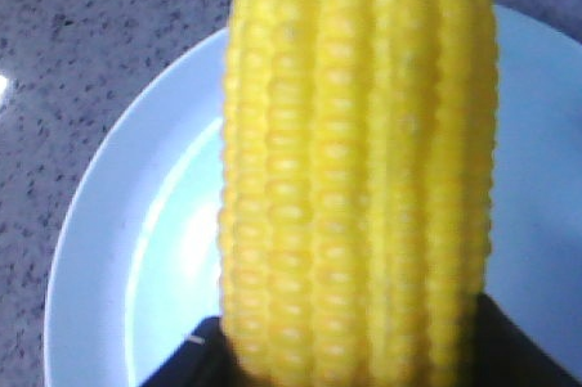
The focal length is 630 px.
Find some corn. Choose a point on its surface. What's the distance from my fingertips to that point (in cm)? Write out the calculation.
Where the fingertips would meet: pixel (357, 360), depth ~ 11.7 cm
Corn: pixel (361, 79), depth ~ 8.9 cm
Ahead = object depth - fingertip depth = 8.9 - 11.7 = -2.8 cm
Right of the fingertips ~ 0.0 cm
Down from the fingertips ~ -4.7 cm
Total distance = sqrt(ahead**2 + right**2 + down**2) = sqrt((-2.8)**2 + 0.0**2 + (-4.7)**2) = 5.5 cm
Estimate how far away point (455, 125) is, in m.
0.092
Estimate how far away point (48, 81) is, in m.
0.215
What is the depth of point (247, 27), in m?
0.096
